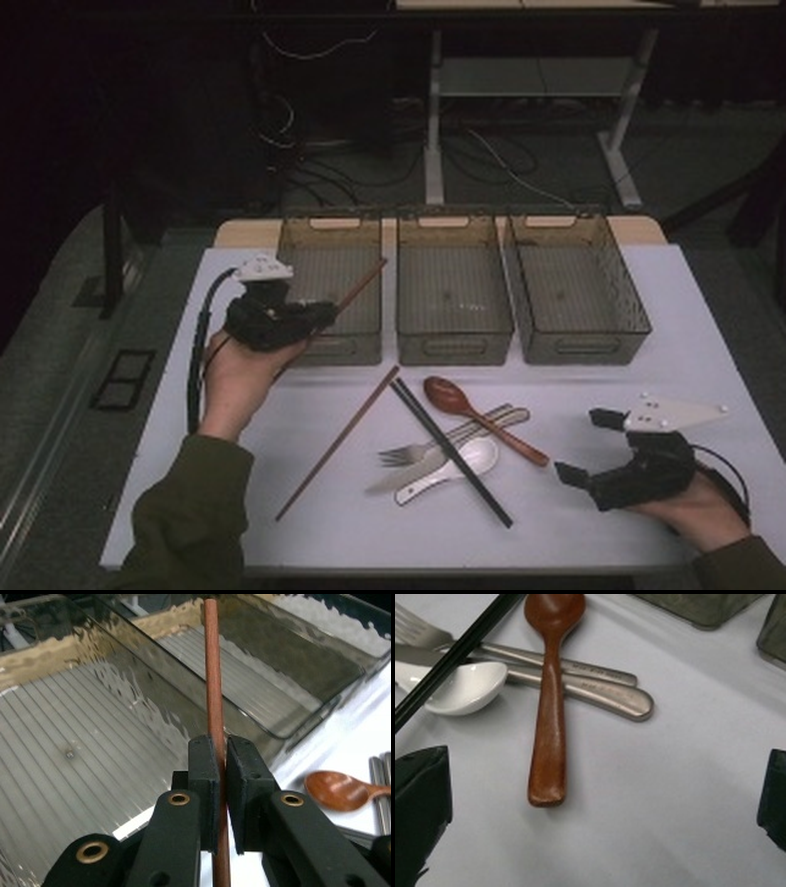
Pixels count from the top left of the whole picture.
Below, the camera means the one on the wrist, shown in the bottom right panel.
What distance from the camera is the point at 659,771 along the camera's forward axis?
6.07 inches

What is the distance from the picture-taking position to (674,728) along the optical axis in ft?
0.55

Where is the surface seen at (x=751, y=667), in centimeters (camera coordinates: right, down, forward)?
(8.9, -4.1, 19.2)

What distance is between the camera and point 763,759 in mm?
155

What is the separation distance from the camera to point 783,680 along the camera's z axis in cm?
18.4

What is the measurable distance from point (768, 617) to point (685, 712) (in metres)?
0.07

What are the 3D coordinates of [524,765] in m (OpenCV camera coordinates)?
(-0.032, 0.012, 0.161)

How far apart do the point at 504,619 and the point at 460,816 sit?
0.15 meters

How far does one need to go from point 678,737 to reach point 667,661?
0.06 metres

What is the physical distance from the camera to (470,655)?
0.675 ft

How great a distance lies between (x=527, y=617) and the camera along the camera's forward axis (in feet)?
0.72

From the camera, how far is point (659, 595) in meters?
0.22

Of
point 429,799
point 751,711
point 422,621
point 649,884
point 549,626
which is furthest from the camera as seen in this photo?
point 422,621

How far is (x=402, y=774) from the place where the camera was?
67 millimetres

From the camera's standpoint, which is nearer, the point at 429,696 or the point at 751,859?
the point at 751,859

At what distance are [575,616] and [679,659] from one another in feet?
0.23

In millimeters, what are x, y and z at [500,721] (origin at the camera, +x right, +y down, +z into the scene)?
(-49, -10, 178)

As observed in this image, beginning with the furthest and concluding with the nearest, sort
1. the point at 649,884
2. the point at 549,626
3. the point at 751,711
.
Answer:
the point at 549,626 > the point at 751,711 > the point at 649,884

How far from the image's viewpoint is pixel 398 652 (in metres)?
0.21

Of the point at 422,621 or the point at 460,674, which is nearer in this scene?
the point at 460,674

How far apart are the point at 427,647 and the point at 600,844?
0.579 ft

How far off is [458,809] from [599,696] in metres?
0.09
